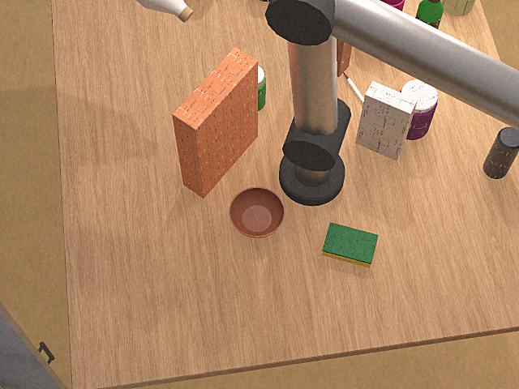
Question: Next, the distance between the box at (x=217, y=121) and the can at (x=502, y=153). I need it in m. Return JSON.
Answer: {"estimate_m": 0.58}

Question: Measure the straight-line distance from the bowl at (x=257, y=211) to pixel (x=518, y=122). I need it in m. Return JSON.
Answer: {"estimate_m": 0.64}

Question: How far into the scene is pixel (x=132, y=203), counting from the camera (m)? Return JSON.
Answer: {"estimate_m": 1.81}

